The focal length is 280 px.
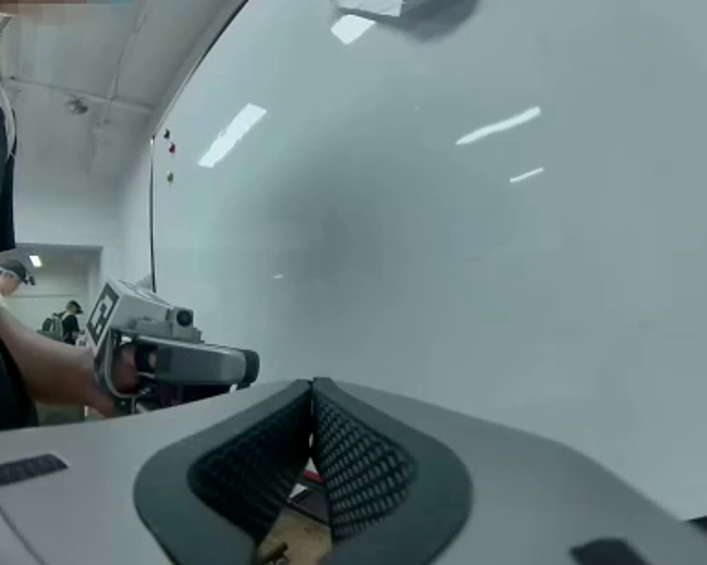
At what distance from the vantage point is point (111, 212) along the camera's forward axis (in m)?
2.731

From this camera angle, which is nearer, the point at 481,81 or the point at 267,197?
the point at 481,81

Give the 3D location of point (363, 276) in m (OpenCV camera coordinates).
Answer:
(0.011, -0.006, 0.306)

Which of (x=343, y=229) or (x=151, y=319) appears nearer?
(x=151, y=319)

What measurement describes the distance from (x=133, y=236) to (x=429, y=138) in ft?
10.318

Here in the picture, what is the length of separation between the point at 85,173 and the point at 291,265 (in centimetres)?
403.5

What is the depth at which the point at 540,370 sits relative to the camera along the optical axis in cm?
21.2

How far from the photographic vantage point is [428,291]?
0.265 metres

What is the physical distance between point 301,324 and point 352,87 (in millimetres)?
310

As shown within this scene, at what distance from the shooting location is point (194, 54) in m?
1.455

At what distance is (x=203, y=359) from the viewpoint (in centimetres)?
19.2

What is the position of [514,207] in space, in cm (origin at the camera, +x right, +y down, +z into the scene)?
(13.4, -5.9, 21.1)

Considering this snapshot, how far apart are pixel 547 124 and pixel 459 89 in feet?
0.284

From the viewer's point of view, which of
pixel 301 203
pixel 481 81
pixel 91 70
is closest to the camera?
pixel 481 81

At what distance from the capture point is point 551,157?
0.615 feet

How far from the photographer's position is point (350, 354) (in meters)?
0.326

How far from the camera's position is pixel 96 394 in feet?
0.646

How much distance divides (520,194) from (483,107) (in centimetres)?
8.4

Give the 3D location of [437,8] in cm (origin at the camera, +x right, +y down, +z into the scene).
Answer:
(9.8, -28.4, 21.0)

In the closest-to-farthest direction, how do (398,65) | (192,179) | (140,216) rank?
(398,65)
(192,179)
(140,216)

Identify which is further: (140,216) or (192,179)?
(140,216)

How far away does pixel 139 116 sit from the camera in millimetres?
1932

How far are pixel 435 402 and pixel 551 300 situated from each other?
144 millimetres
